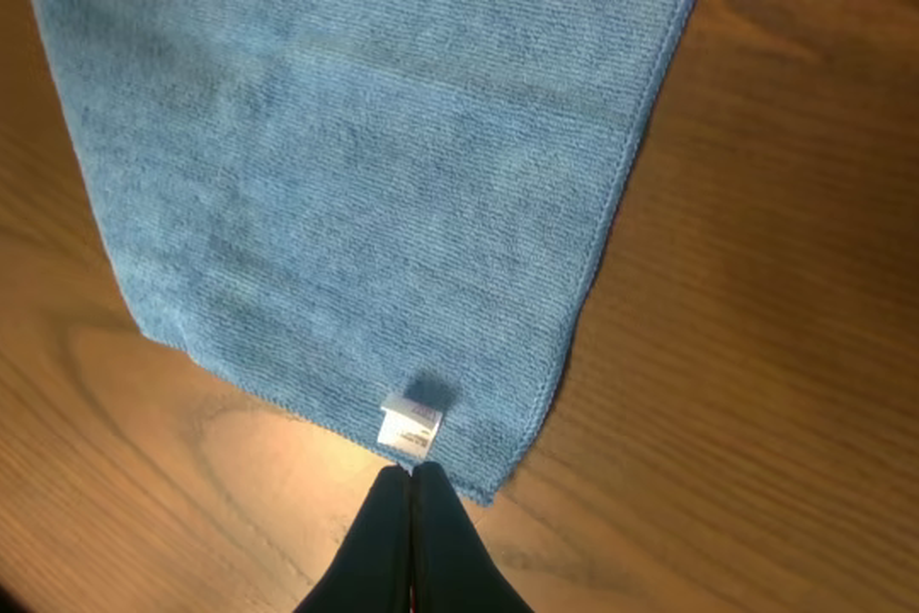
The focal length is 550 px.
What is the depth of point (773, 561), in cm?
17.6
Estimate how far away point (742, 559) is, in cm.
17.9
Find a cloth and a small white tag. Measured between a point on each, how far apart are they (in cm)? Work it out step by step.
Cloth: at (358, 155), depth: about 21.8 cm
Small white tag: at (410, 424), depth: about 20.9 cm
Difference across the image: about 10.6 cm
Depth difference = 21.8 - 20.9 = 0.9 cm
Total distance = sqrt(difference across the image^2 + depth difference^2) = sqrt(10.6^2 + 0.9^2) = 10.6 cm
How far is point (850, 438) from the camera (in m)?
0.17
